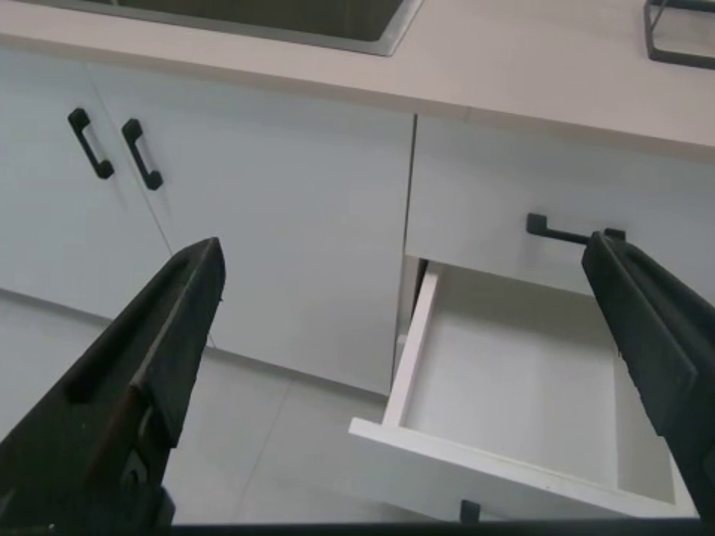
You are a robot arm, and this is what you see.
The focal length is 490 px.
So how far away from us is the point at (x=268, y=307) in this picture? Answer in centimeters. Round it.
82 cm

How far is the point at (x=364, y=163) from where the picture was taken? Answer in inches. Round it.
20 in

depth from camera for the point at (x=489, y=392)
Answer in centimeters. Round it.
69 cm

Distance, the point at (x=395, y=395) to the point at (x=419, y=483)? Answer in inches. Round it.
4 in

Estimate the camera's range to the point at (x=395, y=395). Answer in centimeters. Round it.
61 cm

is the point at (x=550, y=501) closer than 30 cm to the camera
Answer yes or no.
no

